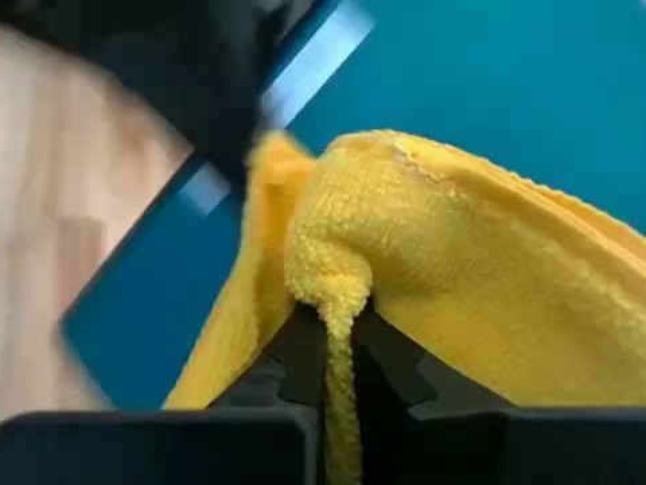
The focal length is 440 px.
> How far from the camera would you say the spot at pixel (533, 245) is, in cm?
9.6 cm
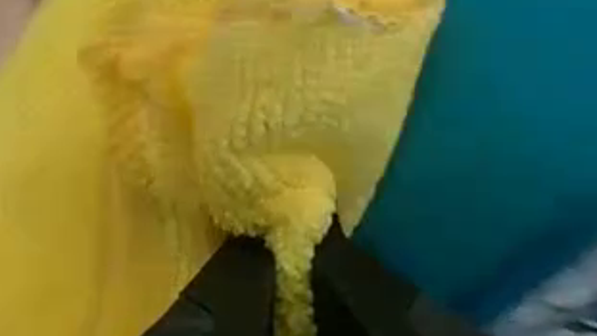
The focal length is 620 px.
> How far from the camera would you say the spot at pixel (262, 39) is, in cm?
9.5 cm
